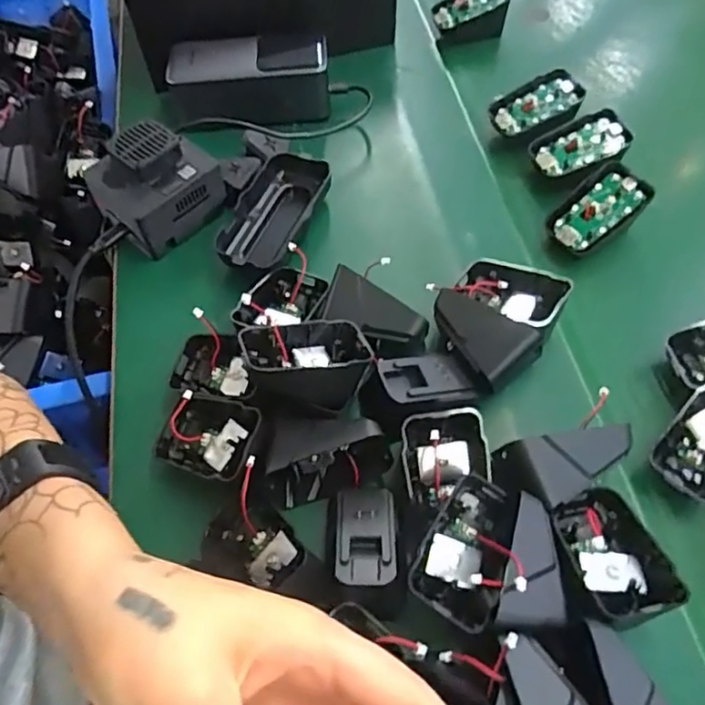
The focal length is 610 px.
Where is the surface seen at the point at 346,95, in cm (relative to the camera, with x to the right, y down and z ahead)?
(-0.5, -21.8, 51.9)

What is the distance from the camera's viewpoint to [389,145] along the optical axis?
51.7 centimetres

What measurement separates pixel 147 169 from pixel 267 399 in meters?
0.205

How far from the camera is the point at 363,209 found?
1.650 ft

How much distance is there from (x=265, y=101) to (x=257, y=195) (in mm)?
101

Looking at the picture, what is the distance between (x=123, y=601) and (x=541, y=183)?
427 millimetres

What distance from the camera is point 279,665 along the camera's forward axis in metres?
0.191

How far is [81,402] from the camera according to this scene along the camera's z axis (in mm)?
428

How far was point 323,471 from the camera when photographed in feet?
1.151

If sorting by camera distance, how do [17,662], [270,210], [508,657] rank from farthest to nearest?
[270,210], [17,662], [508,657]

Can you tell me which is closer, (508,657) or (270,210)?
(508,657)

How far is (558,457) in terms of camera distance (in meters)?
0.318

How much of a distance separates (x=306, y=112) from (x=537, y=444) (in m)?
0.354

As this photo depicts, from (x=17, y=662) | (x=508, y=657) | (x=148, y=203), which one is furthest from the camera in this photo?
(x=148, y=203)

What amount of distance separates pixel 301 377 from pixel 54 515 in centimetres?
13.3

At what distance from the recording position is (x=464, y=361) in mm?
373

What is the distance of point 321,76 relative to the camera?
49.4 cm

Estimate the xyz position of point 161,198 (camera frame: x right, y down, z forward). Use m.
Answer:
(-0.134, -0.108, 0.425)

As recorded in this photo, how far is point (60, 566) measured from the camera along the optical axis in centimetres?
21.8

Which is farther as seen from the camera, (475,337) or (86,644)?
(475,337)

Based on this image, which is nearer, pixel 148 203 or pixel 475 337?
pixel 475 337

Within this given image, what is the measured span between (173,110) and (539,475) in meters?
0.451

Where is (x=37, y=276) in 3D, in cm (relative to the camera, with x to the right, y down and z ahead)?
(-24.8, -6.0, 47.2)
